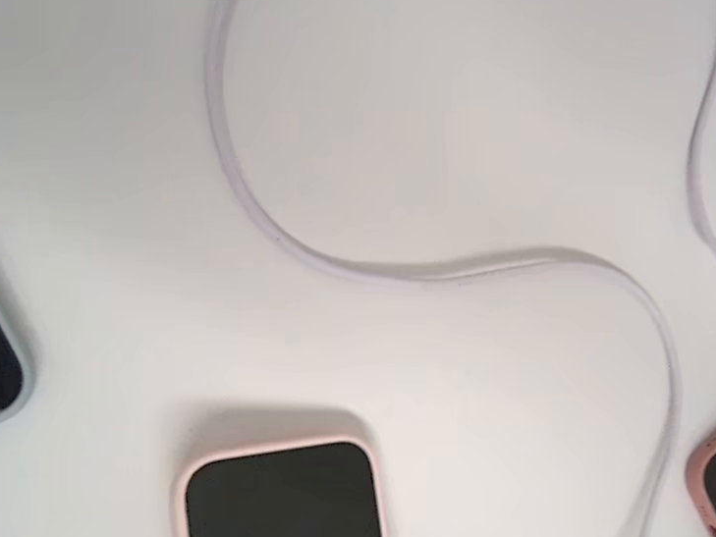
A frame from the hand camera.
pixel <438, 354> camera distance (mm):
265
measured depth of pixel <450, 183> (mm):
278
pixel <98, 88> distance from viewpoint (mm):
240
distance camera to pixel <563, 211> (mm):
293
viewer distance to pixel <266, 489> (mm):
225
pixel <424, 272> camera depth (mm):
268
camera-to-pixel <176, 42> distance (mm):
251
